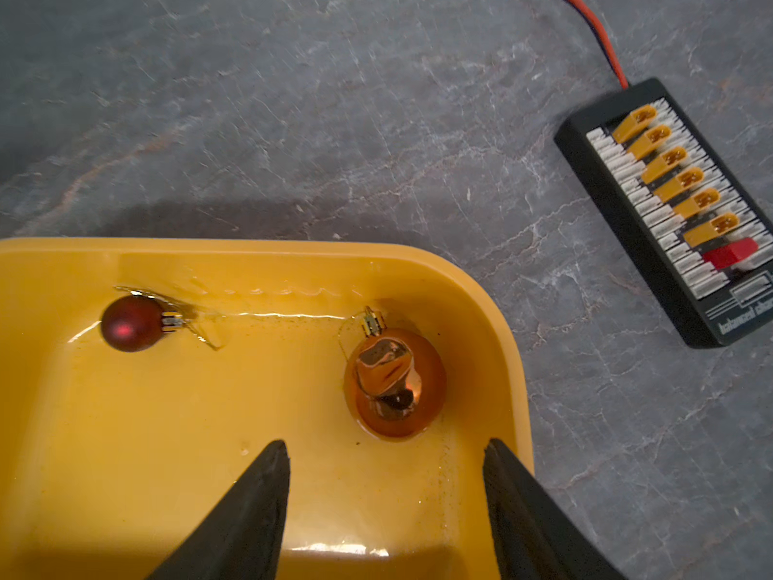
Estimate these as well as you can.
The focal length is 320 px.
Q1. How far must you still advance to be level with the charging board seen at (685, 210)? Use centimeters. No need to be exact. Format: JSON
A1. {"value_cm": 12}

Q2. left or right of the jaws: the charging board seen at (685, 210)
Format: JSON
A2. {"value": "right"}

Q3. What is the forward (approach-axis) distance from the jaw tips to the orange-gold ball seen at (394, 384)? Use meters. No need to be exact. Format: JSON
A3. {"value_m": 0.05}

